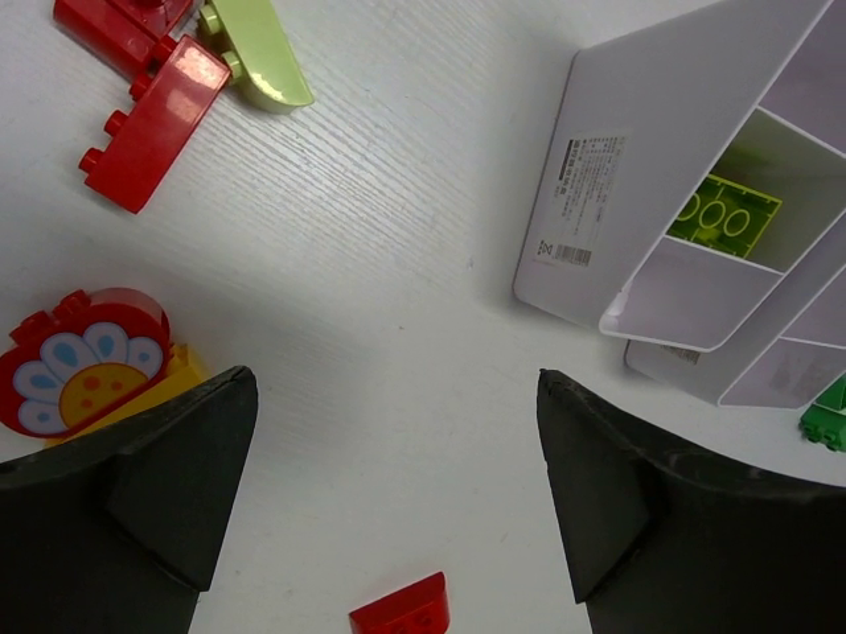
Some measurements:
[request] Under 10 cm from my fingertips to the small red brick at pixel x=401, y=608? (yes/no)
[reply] No.
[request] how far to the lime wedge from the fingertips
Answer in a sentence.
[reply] The gap is 13.3 cm.
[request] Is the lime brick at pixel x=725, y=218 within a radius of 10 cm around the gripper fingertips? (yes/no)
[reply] No.
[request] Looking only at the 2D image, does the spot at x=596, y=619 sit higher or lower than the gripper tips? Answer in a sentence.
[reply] In the 2D image, the spot at x=596, y=619 appears lower than the gripper tips.
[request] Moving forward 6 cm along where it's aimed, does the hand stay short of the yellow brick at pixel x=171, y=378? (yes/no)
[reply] No.
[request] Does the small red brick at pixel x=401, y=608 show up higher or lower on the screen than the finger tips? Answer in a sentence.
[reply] The small red brick at pixel x=401, y=608 is lower in the photo.
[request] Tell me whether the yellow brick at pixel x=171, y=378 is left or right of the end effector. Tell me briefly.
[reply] My answer: left.
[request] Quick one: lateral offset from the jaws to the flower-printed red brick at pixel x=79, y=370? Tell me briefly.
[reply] Roughly 11.9 cm left.
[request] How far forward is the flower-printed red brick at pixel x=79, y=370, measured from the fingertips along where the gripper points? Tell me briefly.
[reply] Around 2.4 cm to go.
